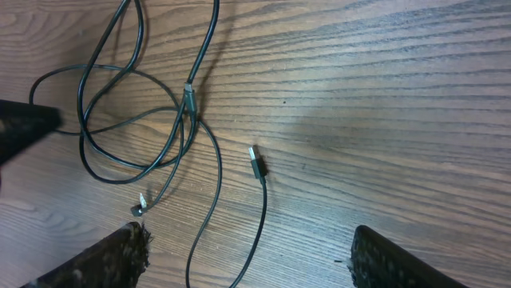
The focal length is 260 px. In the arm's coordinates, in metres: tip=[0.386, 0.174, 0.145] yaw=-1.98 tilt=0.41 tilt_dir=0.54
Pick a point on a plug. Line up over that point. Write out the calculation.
Plug: pixel (255, 163)
Going straight down, the gripper lands at: (310, 151)
Gap right in the picture ≈ -0.050 m
Gap up in the picture ≈ -0.015 m
Picture right, in the arm's axes = (cos(yaw), sin(yaw)) = (cos(-1.98), sin(-1.98)) = (-0.398, -0.917)
Picture up, in the arm's axes = (-sin(yaw), cos(yaw)) = (0.917, -0.398)
Move = gap right × picture right + gap up × picture up = -0.050 × (-0.398, -0.917) + (-0.015) × (0.917, -0.398) = (0.006, 0.052) m
New position = tip + move = (0.386, 0.174) + (0.006, 0.052) = (0.392, 0.226) m
Distance to move = √(0.006² + 0.052²) = 0.052 m
Already lined up (within 0.02 m)? 0.052 ≥ 0.02, so no
